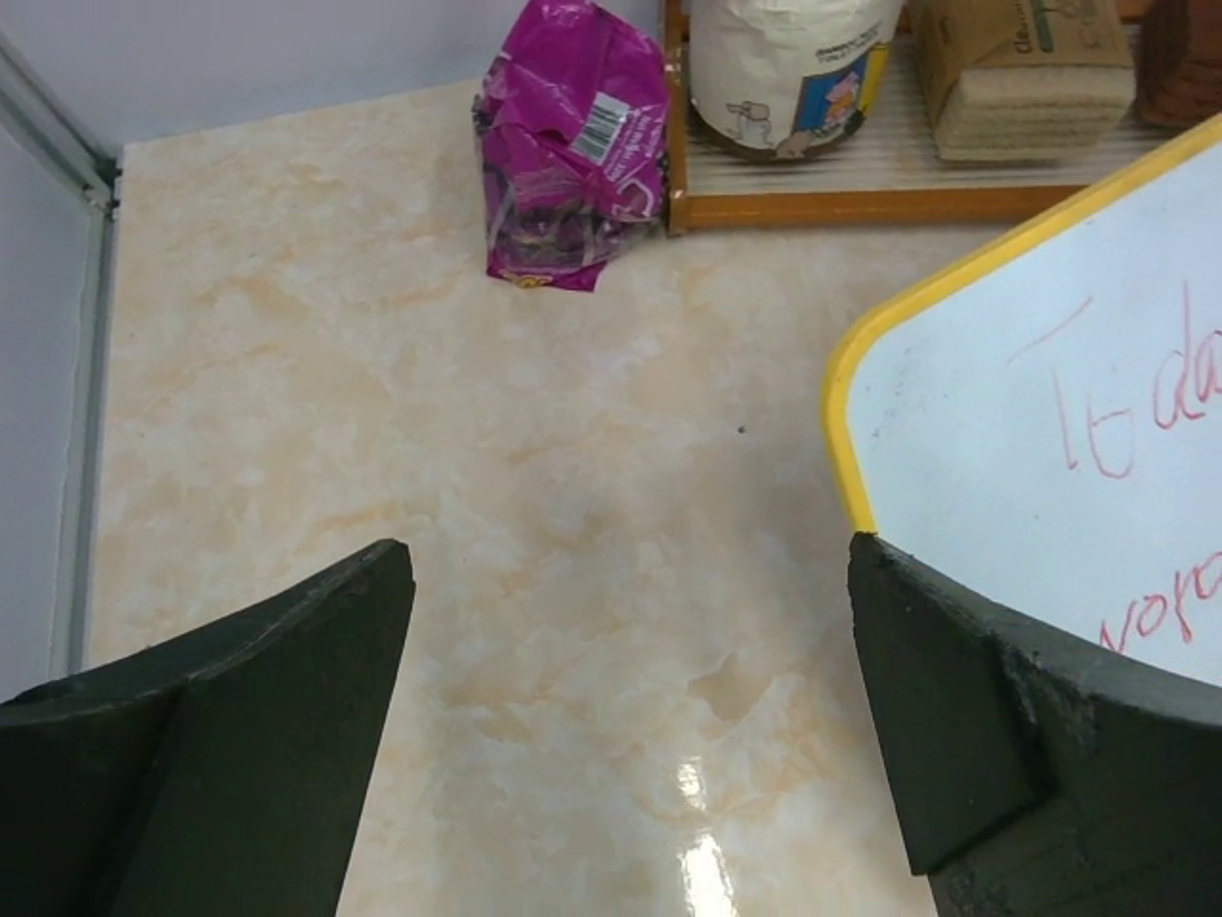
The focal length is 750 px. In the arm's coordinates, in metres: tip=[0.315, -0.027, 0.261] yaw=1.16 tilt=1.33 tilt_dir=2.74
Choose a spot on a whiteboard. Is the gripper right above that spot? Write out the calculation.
Whiteboard: at (1024, 409)
Going straight down, the gripper lands at: (649, 717)
Error right in the picture ≈ 0.115 m
Error up in the picture ≈ 0.062 m
Picture right, in the arm's axes = (cos(yaw), sin(yaw)) = (cos(1.16), sin(1.16)) = (0.399, 0.917)
Picture up, in the arm's axes = (-sin(yaw), cos(yaw)) = (-0.917, 0.399)
Move = error right * picture right + error up * picture up = 0.115 * (0.399, 0.917) + 0.062 * (-0.917, 0.399) = (-0.011, 0.130) m
Goal = tip + move = (0.315, -0.027) + (-0.011, 0.130) = (0.304, 0.103) m
Distance to move = sqrt((-0.011)^2 + 0.130^2) = 0.130 m
Lined up (within 0.02 m)? 0.130 >= 0.02, so no
